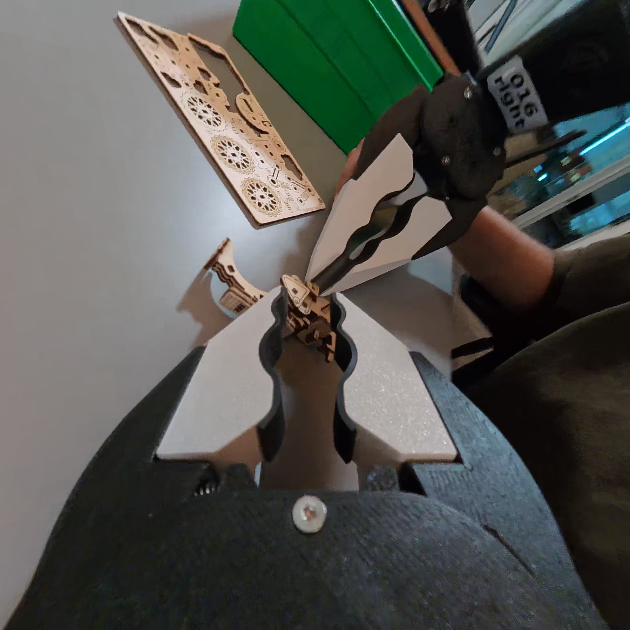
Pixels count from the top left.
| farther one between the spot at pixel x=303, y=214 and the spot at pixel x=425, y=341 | the spot at pixel x=425, y=341 |
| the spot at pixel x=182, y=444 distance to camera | 0.06 m |
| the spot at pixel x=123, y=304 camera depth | 0.13 m |
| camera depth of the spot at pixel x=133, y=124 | 0.17 m |
